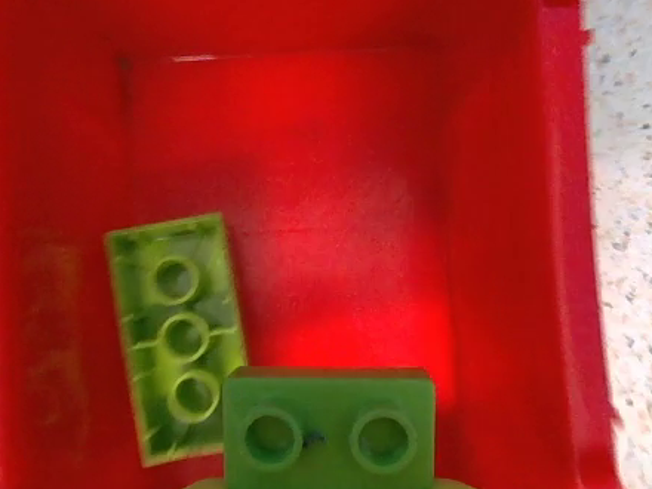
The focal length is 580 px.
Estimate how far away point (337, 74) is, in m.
0.181
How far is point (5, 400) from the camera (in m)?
0.106
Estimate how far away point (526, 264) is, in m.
0.122
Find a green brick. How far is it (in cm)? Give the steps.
Pixel: (172, 279)
Opposite edges: (163, 224), (201, 453)
Size in pixels = √((201 − 163)² + (453 − 224)²) = 232 px
Real size ≈ 6.4 cm
Distance from the camera = focal length × real size / size in pixels = 580 × 6.4 / 232 = 16.0 cm
